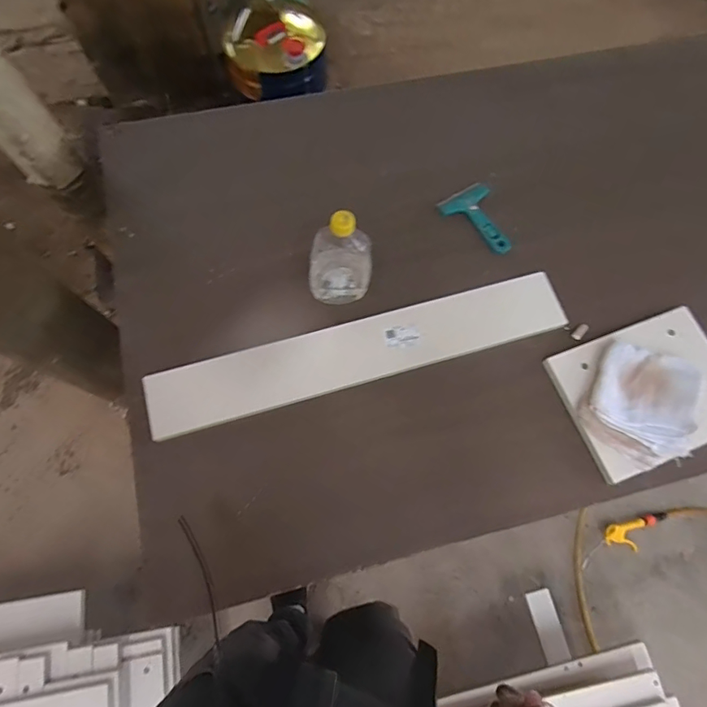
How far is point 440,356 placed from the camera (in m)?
0.734

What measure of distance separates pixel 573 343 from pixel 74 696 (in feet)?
3.618

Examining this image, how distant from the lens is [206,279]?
76.6 cm

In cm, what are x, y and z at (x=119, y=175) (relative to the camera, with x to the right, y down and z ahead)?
(-40.5, -30.8, 80.8)

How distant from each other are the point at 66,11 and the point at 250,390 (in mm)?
1348

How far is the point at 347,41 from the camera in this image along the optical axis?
1.697m

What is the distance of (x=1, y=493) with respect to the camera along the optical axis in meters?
1.198

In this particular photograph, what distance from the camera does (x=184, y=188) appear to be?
80.6 centimetres

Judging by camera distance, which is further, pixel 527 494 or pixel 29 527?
pixel 29 527

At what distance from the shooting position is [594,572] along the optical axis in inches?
47.49

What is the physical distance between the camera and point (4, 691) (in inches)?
34.40

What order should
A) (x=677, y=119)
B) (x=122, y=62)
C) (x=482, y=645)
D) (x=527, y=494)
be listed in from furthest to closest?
(x=122, y=62), (x=482, y=645), (x=677, y=119), (x=527, y=494)

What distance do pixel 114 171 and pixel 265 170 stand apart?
0.852ft

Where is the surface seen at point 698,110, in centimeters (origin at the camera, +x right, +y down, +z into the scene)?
(63.4, -44.7, 85.9)

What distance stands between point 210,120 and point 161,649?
3.401 ft

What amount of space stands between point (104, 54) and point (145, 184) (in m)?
0.983

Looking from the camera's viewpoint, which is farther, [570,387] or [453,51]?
[453,51]

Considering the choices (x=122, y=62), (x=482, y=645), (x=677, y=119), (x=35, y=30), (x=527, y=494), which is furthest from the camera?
(x=35, y=30)

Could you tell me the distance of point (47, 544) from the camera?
1.194 m

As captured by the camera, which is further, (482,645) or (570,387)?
(482,645)

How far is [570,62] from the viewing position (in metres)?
0.917

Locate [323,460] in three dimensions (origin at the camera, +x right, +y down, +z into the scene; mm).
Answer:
(-44, 158, 690)

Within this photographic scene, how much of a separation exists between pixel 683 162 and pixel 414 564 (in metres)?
1.086
